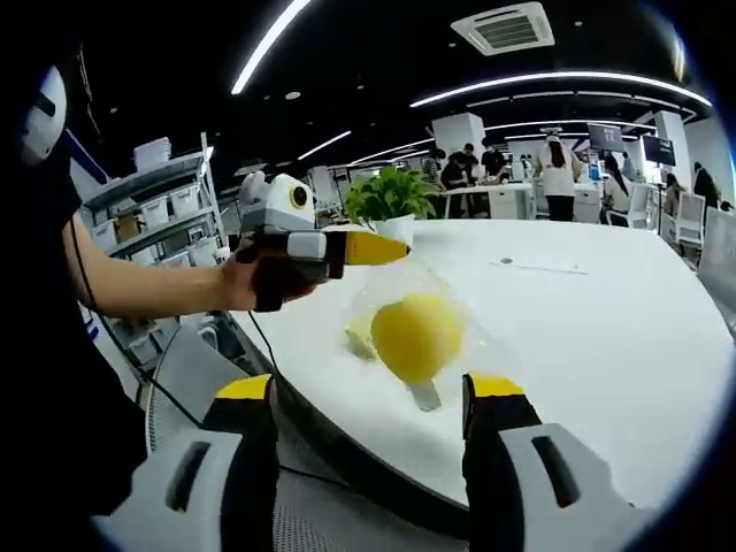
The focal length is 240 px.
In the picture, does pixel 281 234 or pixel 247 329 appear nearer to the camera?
pixel 281 234

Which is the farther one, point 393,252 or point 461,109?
point 461,109

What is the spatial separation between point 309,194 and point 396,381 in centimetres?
27.1

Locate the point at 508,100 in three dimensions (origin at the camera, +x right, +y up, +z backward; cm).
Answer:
(300.0, 369.2, -360.5)

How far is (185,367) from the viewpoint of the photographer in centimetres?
20.5

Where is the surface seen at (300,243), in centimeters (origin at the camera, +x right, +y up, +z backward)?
(-5.6, 2.3, -19.3)

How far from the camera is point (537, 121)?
4.148 metres

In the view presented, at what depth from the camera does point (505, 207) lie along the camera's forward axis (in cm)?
279.5

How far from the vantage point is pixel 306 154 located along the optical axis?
17.934 ft

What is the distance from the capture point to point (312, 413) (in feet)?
1.000

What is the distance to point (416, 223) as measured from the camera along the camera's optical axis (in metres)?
1.349

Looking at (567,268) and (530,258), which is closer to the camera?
(567,268)

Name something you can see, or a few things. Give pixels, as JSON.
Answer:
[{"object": "rounded yellow silicone block", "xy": [416, 335]}, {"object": "white counter", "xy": [598, 334]}]

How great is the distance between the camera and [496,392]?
0.083m

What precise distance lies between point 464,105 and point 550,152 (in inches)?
136.64

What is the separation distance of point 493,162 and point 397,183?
12.250 ft

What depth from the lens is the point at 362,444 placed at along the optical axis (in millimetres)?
230

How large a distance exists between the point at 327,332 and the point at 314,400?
0.598 ft
